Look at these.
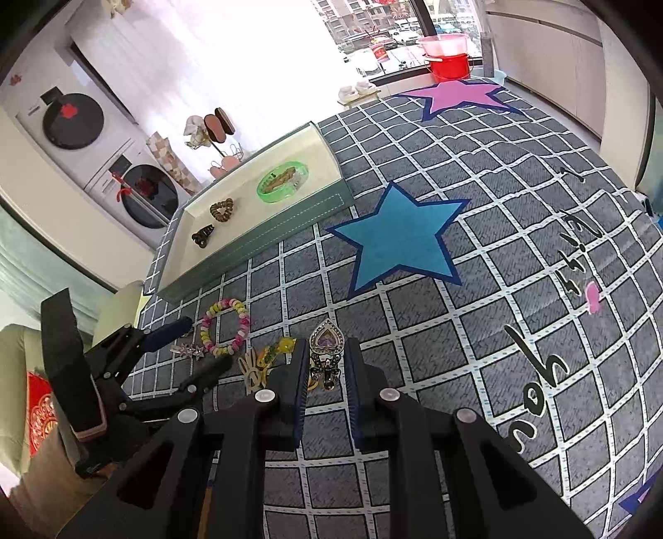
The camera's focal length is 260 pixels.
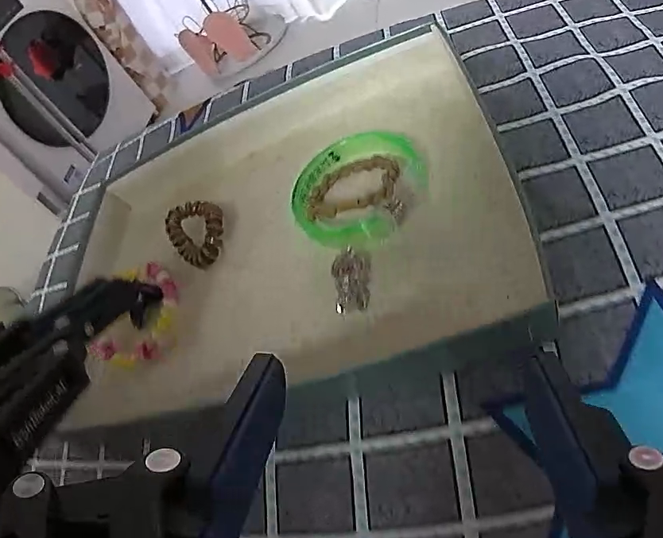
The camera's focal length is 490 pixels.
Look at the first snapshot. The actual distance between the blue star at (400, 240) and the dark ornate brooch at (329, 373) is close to 132 mm.
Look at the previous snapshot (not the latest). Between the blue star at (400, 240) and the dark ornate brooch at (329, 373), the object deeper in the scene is the blue star.
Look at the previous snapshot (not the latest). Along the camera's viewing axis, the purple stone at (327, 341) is 127 mm out.
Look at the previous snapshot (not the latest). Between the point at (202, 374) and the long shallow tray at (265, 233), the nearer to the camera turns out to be the point at (202, 374).
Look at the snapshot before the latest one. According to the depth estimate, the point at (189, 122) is 1348 mm from the camera.
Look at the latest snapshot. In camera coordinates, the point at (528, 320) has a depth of 161 mm.
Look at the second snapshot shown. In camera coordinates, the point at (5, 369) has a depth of 141 mm.
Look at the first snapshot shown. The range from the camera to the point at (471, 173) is 206 mm.
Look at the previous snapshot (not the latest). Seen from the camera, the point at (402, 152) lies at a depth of 268 mm.
